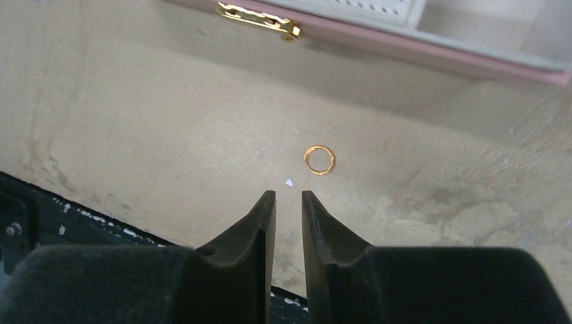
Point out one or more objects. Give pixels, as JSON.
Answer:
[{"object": "small gold ring", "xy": [319, 160]}]

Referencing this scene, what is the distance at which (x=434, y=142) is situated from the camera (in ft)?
0.605

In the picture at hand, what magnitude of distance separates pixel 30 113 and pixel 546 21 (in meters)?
0.375

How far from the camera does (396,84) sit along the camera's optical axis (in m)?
0.180

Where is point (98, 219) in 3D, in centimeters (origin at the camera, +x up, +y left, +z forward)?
(-5.1, 18.8, 28.3)

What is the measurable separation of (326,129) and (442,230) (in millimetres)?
106

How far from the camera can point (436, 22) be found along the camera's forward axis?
130mm

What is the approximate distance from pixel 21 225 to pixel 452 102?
16.16 inches

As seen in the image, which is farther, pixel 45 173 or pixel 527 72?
pixel 45 173

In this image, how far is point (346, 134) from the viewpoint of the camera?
0.198m

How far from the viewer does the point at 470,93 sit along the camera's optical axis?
0.171 meters

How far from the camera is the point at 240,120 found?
215 mm

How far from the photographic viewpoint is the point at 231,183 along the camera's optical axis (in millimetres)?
233

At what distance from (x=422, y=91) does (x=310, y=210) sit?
0.115m

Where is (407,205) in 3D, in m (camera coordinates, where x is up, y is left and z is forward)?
(-0.027, -0.079, 0.201)

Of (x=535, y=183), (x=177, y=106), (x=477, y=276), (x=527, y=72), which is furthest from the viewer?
(x=177, y=106)

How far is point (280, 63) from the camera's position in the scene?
0.640ft

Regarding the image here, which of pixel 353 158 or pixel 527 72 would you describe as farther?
pixel 353 158
